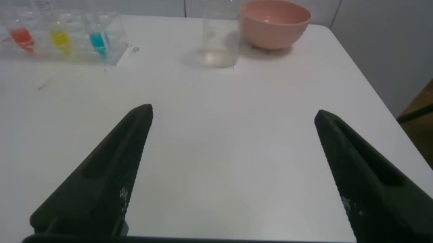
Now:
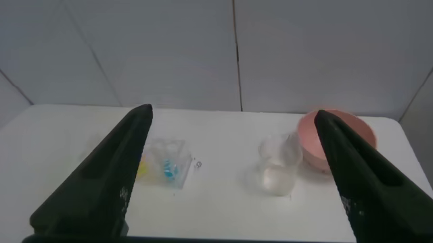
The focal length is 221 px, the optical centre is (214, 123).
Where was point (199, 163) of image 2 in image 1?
[136, 48]
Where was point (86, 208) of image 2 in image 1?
on the gripper
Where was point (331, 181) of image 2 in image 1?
[273, 59]
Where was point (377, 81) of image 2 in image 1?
out of view
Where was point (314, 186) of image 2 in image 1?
[257, 62]
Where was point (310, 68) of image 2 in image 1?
out of view
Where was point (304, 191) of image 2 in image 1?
[247, 65]
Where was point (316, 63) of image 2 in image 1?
out of view
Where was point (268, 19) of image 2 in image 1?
out of view
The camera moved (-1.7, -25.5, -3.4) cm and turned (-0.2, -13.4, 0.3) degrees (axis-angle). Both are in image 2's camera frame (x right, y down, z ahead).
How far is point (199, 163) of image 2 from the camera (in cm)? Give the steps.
Match in image 1: (136, 48)
Lens distortion: small
With the camera's turn undone = (136, 48) rotated by (0.2, 13.4, -0.3) degrees = (190, 51)
Disparity in y = 51 − 163 = -112 px
Pixels from centre = 51 − 123 = -72 px
Depth = (focal length × move down − pixels from centre × move ahead) ÷ disparity = (221 × (-25.5) − (-72) × (-3.4)) ÷ (-112) = (-5635.5 − 244.8) ÷ (-112) = -5880.3 ÷ (-112) = 52.5 cm
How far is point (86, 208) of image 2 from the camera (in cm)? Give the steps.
Match in image 1: it moves with the camera, so can't triangulate
Estimated depth ≈ 6.5 cm
